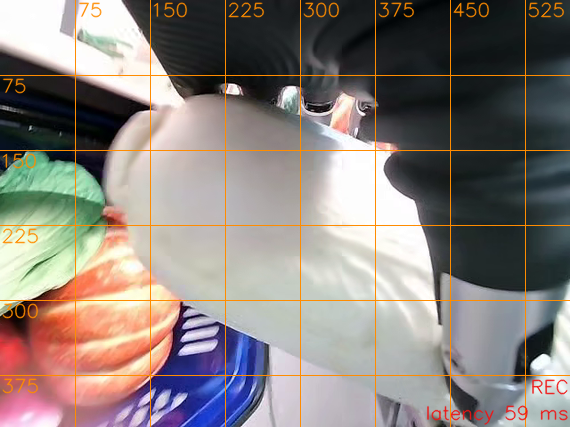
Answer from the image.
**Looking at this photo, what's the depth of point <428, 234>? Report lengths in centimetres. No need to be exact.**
Looking through the camera, point <428, 234> is about 6 centimeters away.

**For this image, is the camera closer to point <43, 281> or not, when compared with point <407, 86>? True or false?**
False.

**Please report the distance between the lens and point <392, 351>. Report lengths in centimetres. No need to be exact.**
Measured from the camera, point <392, 351> is 9 centimeters away.

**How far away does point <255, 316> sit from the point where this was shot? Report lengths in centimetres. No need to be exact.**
Measured from the camera, point <255, 316> is 10 centimeters away.

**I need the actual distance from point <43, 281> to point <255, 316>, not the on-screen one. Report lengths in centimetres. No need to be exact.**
The distance of point <43, 281> from point <255, 316> is about 24 centimeters.

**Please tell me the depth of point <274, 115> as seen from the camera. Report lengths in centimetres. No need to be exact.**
Seen from the camera, point <274, 115> lies at a depth of 11 centimeters.

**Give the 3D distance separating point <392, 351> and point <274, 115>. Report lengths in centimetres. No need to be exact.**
The actual distance between point <392, 351> and point <274, 115> is close to 9 centimeters.

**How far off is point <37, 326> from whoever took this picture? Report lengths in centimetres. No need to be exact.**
Looking through the camera, point <37, 326> is about 27 centimeters away.

